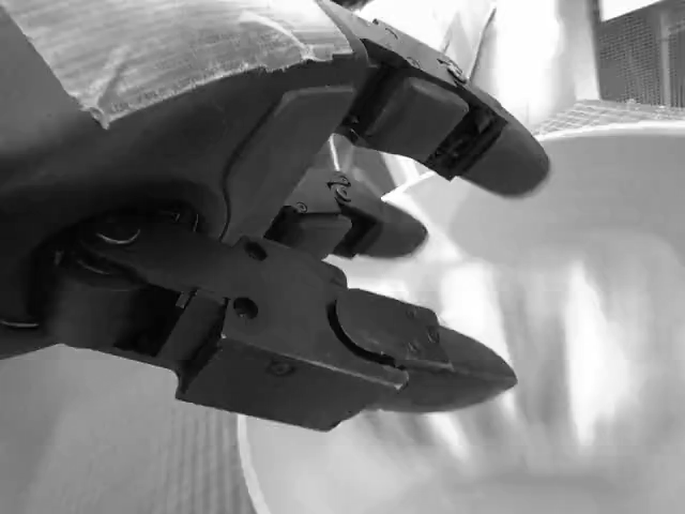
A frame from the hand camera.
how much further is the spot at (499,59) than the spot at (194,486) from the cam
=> 1523 mm more distance.
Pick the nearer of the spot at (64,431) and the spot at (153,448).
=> The spot at (153,448) is closest.
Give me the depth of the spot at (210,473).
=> Its depth is about 256 mm.
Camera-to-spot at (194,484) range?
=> I'd estimate 255 mm.
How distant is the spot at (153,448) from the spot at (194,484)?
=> About 62 mm.
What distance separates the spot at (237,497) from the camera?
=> 235 mm.
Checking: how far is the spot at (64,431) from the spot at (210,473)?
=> Somewhere around 200 mm.
